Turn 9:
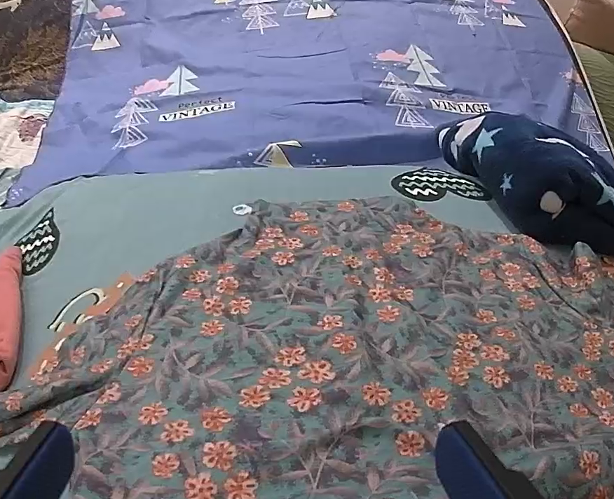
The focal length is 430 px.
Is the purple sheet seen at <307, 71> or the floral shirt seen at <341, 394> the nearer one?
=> The floral shirt.
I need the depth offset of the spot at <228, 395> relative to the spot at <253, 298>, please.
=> Roughly -0.083 m.
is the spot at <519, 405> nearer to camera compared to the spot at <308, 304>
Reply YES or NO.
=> YES.
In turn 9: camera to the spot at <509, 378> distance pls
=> Roughly 0.269 m.
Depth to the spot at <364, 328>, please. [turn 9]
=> Roughly 0.310 m.
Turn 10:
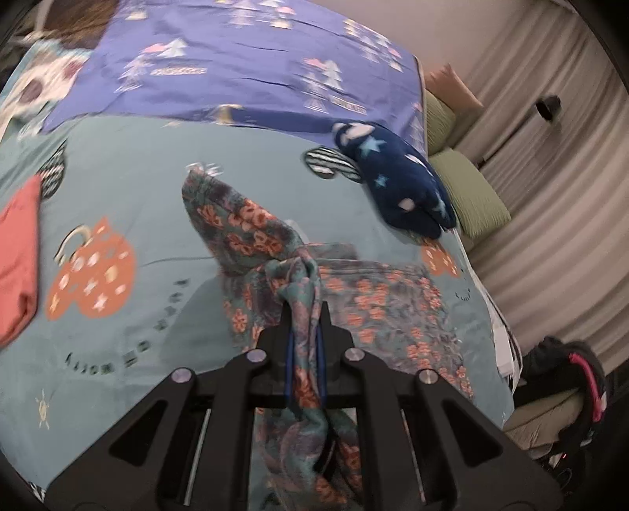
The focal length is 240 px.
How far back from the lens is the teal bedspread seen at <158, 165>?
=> Roughly 0.285 m.
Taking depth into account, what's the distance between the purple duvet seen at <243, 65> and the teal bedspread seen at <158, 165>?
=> Roughly 0.541 m.
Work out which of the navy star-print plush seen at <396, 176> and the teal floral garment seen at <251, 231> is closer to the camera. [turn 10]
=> The teal floral garment.
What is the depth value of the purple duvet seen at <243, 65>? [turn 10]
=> Roughly 0.583 m.
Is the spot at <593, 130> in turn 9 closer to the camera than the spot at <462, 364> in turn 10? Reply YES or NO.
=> NO.
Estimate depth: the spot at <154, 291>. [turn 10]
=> Roughly 0.190 m.
